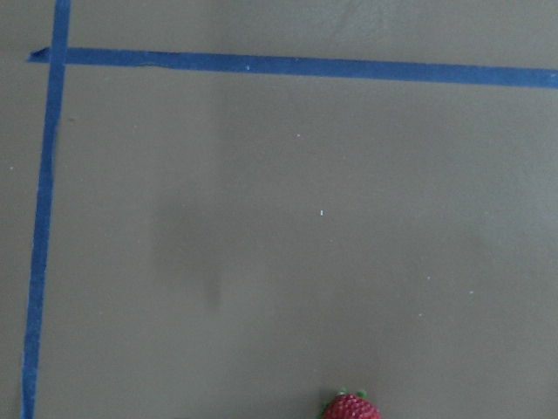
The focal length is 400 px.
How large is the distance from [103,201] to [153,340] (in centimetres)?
8.5

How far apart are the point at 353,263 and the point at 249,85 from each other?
0.12m

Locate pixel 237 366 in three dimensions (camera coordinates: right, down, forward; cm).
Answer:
(-2.4, 8.8, 22.5)

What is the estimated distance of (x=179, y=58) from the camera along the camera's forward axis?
23.0cm

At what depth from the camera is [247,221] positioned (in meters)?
0.23

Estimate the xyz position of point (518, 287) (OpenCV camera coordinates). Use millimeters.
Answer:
(127, 42, 215)

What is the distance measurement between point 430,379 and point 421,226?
8.2cm

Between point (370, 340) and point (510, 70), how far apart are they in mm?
165

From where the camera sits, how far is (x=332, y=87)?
224mm

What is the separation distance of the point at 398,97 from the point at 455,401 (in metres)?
0.17

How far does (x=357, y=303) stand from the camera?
221mm

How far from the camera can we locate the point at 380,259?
220 millimetres

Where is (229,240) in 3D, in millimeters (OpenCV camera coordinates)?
(-28, 18, 227)

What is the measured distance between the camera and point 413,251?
21.9cm

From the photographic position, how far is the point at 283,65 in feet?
0.74

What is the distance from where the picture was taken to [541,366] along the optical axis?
213mm

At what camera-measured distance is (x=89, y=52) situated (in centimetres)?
23.4

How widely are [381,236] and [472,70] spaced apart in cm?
10.2
